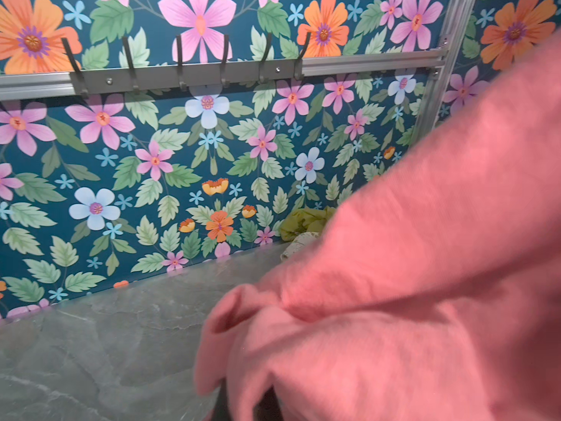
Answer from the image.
How much farther into the scene does the point at x=175, y=124 lie than the point at x=108, y=350 in millimetres?
Answer: Around 86 mm
From this vantage point, how far off is the point at x=4, y=174 in millimetres?
Answer: Around 401 mm
Depth of the point at x=222, y=107 from the viewer in millimetres?
Answer: Around 536 mm
Tell which is farther away: the point at x=77, y=241 or the point at x=47, y=151.
Answer: The point at x=77, y=241
Give me the range from the camera to the point at x=486, y=53. [millimetres]
Answer: Around 721 mm
